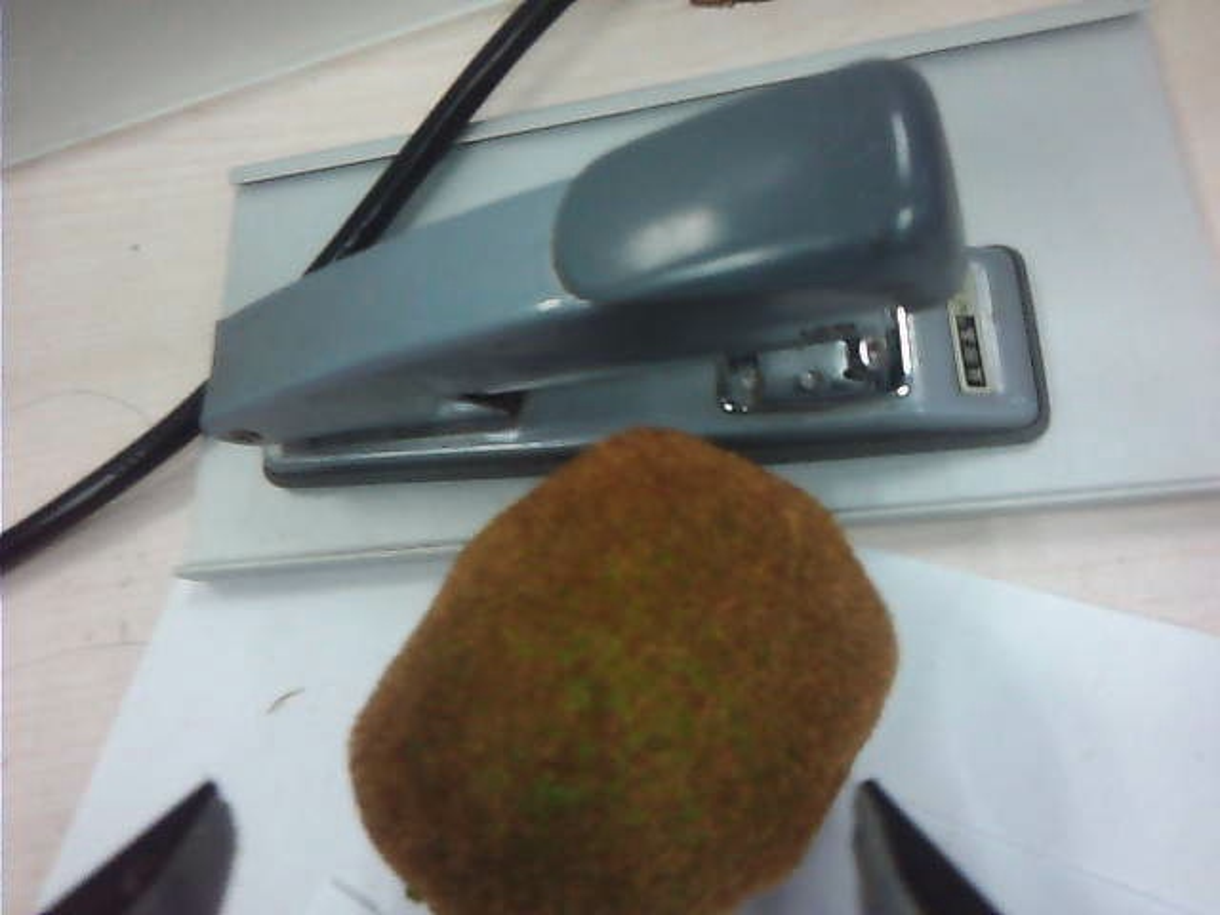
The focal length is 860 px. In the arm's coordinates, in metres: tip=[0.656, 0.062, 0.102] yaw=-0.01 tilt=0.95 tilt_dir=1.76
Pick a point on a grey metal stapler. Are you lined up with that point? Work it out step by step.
Grey metal stapler: at (630, 305)
Going straight down, the gripper lands at: (539, 792)
Offset right in the image ≈ 0.011 m
Offset up in the image ≈ 0.055 m
Image right, in the arm's axes = (cos(yaw), sin(yaw)) = (cos(-0.01), sin(-0.01)) = (1.000, -0.010)
Image up, in the arm's axes = (-sin(yaw), cos(yaw)) = (0.010, 1.000)
Move = offset right × image right + offset up × image up = 0.011 × (1.000, -0.010) + 0.055 × (0.010, 1.000) = (0.012, 0.055) m
Goal = tip + move = (0.656, 0.062) + (0.012, 0.055) = (0.668, 0.117) m
Length of the move = √(0.012² + 0.055²) = 0.056 m
Lined up (within 0.02 m)? 0.056 ≥ 0.02, so no
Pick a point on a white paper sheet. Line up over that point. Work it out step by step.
White paper sheet: at (1068, 723)
Going straight down, the gripper lands at: (539, 792)
Offset right in the image ≈ 0.062 m
Offset up in the image ≈ 0.011 m
Image right, in the arm's axes = (cos(yaw), sin(yaw)) = (cos(-0.01), sin(-0.01)) = (1.000, -0.010)
Image up, in the arm's axes = (-sin(yaw), cos(yaw)) = (0.010, 1.000)
Move = offset right × image right + offset up × image up = 0.062 × (1.000, -0.010) + 0.011 × (0.010, 1.000) = (0.062, 0.010) m
Goal = tip + move = (0.656, 0.062) + (0.062, 0.010) = (0.718, 0.072) m
Length of the move = √(0.062² + 0.010²) = 0.063 m
Lined up to begin with (within 0.02 m)? 0.063 ≥ 0.02, so no
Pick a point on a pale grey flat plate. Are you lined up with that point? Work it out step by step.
Pale grey flat plate: at (1106, 212)
Going straight down, the gripper lands at: (539, 792)
Offset right in the image ≈ 0.078 m
Offset up in the image ≈ 0.090 m
Image right, in the arm's axes = (cos(yaw), sin(yaw)) = (cos(-0.01), sin(-0.01)) = (1.000, -0.010)
Image up, in the arm's axes = (-sin(yaw), cos(yaw)) = (0.010, 1.000)
Move = offset right × image right + offset up × image up = 0.078 × (1.000, -0.010) + 0.090 × (0.010, 1.000) = (0.079, 0.089) m
Goal = tip + move = (0.656, 0.062) + (0.079, 0.089) = (0.735, 0.151) m
Length of the move = √(0.079² + 0.089²) = 0.119 m
Lined up (within 0.02 m)? 0.119 ≥ 0.02, so no
